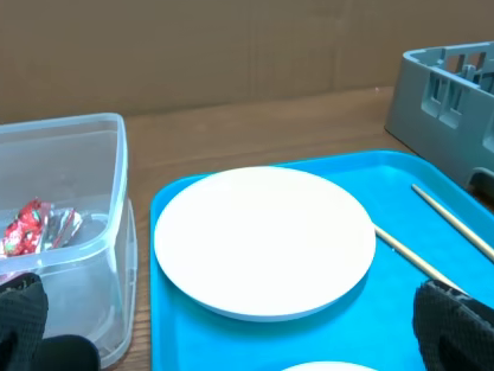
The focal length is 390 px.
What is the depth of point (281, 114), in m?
0.585
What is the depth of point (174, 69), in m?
0.583
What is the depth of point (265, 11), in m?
0.566
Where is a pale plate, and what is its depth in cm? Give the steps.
Pixel: (267, 235)
Opposite edges: (154, 244), (374, 244)
Size in the image = 374 - 154 = 220 px
Physical size ≈ 17.9 cm
Depth = focal length · physical size / size in the image = 390 · 17.9 / 220 = 31.7 cm
